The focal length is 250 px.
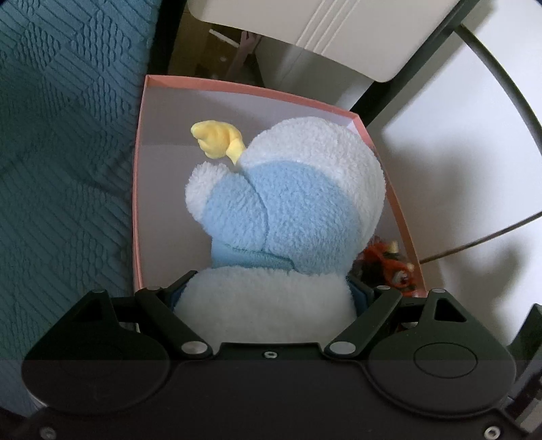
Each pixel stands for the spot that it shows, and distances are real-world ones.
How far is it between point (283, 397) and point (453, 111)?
453 millimetres

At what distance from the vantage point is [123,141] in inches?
12.23

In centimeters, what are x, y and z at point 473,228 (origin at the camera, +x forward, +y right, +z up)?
(29.6, 30.3, -2.0)

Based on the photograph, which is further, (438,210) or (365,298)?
(438,210)

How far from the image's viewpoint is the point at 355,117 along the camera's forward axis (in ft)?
1.205

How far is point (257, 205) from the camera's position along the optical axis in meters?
0.104

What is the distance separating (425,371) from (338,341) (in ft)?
0.086

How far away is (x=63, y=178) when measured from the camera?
251 millimetres

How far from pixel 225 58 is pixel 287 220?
920mm

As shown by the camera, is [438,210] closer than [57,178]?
No

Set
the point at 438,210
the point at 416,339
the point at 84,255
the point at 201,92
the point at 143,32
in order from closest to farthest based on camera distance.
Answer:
the point at 416,339, the point at 143,32, the point at 84,255, the point at 201,92, the point at 438,210

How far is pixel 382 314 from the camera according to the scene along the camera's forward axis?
7.6 cm

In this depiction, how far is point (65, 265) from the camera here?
0.722 ft

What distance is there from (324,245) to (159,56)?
27.5 cm

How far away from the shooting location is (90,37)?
0.173 m

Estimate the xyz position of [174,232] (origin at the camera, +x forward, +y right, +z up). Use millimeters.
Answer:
(296, -118, -21)

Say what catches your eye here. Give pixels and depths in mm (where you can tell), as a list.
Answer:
- plush toy (291,210): 104 mm
- pink box (137,190)

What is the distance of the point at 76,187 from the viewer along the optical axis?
10.14 inches
